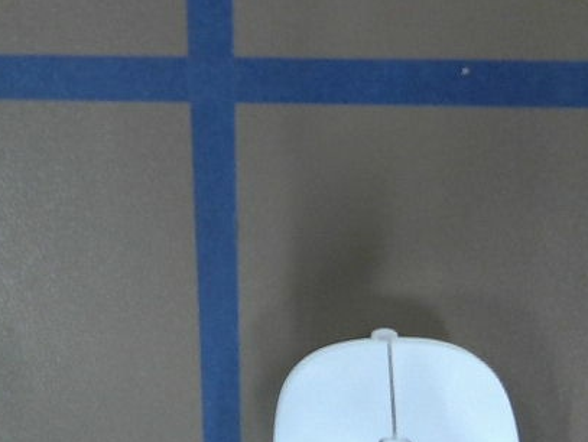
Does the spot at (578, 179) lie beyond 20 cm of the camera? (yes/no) no
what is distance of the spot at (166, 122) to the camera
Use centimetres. Its depth is about 15.3 cm.
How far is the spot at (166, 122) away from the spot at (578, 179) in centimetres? Around 9.4 cm.
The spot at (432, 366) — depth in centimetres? It's roughly 15.3 cm from the lens.
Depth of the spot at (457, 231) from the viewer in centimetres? I'd say 15.8 cm.
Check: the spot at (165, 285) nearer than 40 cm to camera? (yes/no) yes
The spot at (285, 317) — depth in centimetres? Its depth is about 16.8 cm.
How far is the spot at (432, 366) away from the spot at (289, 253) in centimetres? Looks like 4.2 cm.
